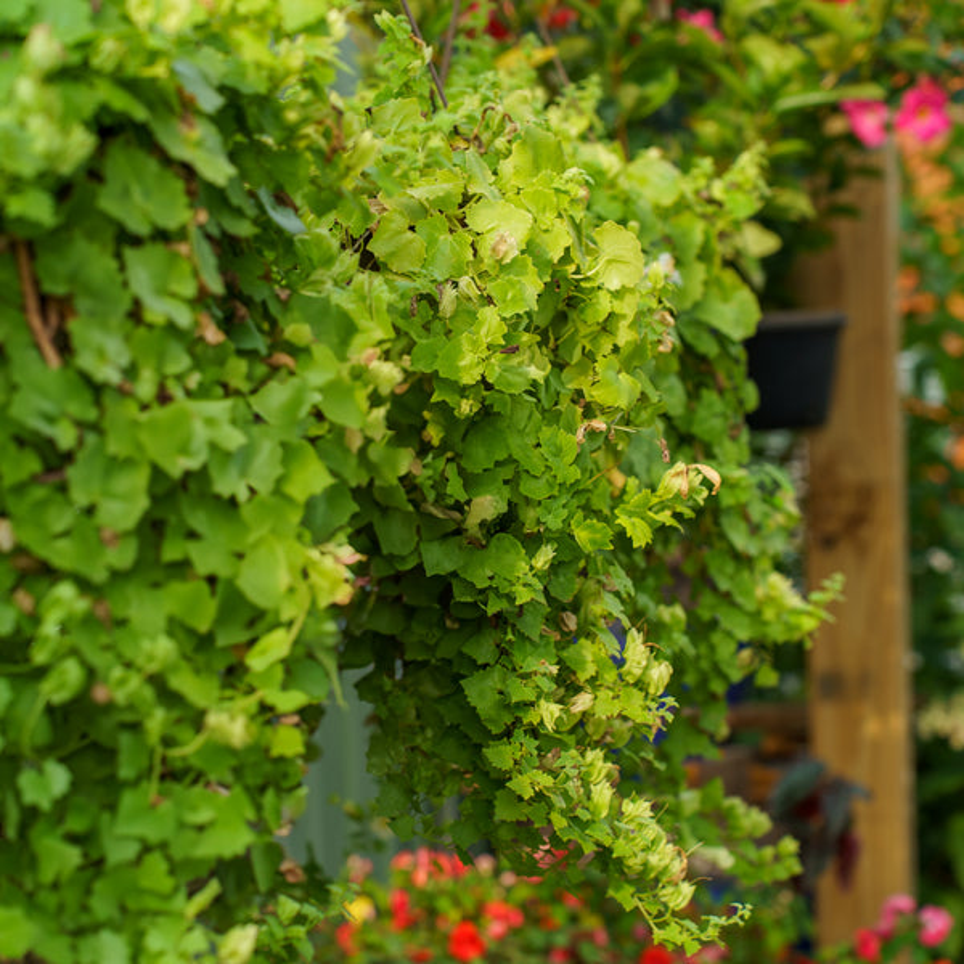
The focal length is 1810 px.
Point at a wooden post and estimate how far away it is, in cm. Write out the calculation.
Pixel: (863, 559)
Endpoints: (863, 926), (882, 155)
Size in pixels = √((882 - 863)² + (926 - 155)²) = 771 px
True size ≈ 98.3 cm
Distance from the camera = focal length × true size / size in pixels = 1810 × 98.3 / 771 = 230.8 cm
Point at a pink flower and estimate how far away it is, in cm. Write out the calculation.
Pixel: (923, 111)
Endpoints: (918, 138), (929, 77)
Size in pixels = √((929 - 918)² + (138 - 77)²) = 62 px
True size ≈ 7.0 cm
Distance from the camera = focal length × true size / size in pixels = 1810 × 7.0 / 62 = 204.4 cm
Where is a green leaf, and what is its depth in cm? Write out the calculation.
Pixel: (142, 191)
Endpoints: (105, 156), (180, 227)
Size in pixels = √((180 - 105)² + (227 - 156)²) = 103 px
True size ≈ 6.3 cm
Distance from the camera = focal length × true size / size in pixels = 1810 × 6.3 / 103 = 110.7 cm
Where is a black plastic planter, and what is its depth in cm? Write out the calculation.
Pixel: (794, 368)
Endpoints: (781, 428), (805, 312)
Size in pixels = √((805 - 781)² + (428 - 312)²) = 118 px
True size ≈ 13.7 cm
Distance from the camera = focal length × true size / size in pixels = 1810 × 13.7 / 118 = 210.1 cm
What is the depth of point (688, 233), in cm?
147.1
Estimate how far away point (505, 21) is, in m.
1.905
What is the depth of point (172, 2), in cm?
109.4
